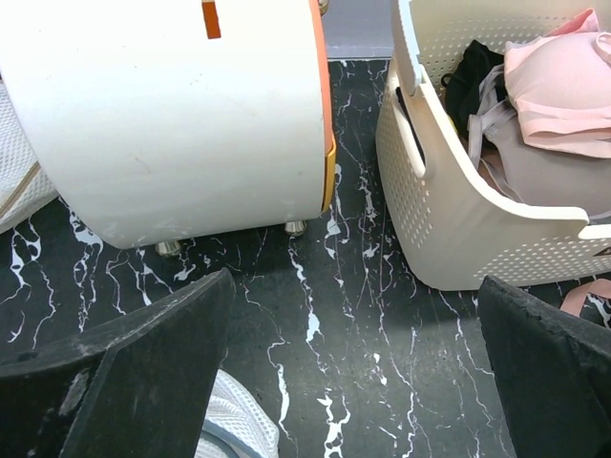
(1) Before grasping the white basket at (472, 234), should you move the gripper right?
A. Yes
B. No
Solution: A. Yes
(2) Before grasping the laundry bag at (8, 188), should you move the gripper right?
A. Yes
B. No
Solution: B. No
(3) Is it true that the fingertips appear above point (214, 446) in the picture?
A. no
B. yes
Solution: B. yes
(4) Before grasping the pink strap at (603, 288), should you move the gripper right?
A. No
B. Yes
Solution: B. Yes
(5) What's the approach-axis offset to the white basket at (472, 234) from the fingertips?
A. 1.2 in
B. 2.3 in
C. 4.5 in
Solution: C. 4.5 in
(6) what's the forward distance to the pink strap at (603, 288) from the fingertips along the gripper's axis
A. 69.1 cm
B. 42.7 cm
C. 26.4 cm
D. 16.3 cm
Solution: D. 16.3 cm
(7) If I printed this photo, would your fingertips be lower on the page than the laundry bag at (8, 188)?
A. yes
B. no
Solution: A. yes
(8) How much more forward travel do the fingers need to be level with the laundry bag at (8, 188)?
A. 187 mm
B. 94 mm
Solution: A. 187 mm
